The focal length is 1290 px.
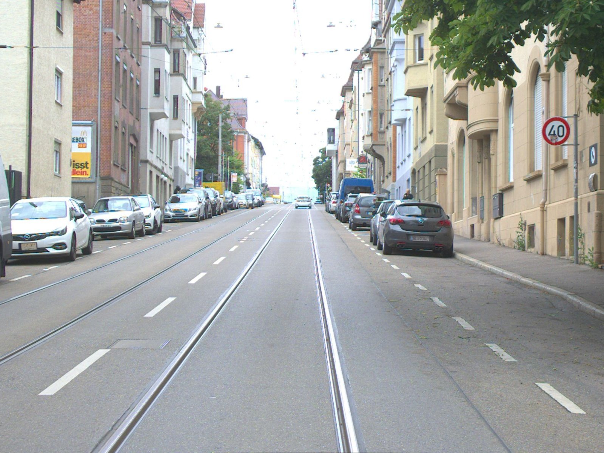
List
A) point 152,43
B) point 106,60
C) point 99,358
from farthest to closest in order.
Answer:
1. point 152,43
2. point 106,60
3. point 99,358

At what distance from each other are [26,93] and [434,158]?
21.3 m

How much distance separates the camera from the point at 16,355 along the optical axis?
12294 mm

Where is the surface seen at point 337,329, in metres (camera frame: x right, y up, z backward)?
(0.41, -1.21, -15.27)

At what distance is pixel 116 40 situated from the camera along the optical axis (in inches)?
2511

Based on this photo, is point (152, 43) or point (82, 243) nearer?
point (82, 243)

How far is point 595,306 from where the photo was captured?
18.1 meters

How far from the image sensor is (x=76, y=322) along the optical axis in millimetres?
15559

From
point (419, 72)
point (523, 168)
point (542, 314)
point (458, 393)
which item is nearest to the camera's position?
point (458, 393)

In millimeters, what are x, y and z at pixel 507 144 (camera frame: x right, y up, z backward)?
(5934, 2363, -37297)

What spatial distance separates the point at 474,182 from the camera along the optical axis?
1850 inches

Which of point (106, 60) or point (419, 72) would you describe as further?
point (106, 60)

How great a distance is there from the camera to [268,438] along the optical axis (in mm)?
8256

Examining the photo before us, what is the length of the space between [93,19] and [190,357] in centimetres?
5355

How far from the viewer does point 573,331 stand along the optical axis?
15678mm

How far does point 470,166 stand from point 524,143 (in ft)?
35.5

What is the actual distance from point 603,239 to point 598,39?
11242 millimetres

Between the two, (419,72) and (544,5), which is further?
(419,72)

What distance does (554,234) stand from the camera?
96.2 ft

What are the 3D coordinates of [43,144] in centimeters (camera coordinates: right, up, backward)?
(-897, 282, -4493)

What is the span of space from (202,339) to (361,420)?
5.14 m

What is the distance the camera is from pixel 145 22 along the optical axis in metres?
71.6

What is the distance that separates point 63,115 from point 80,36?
479 cm
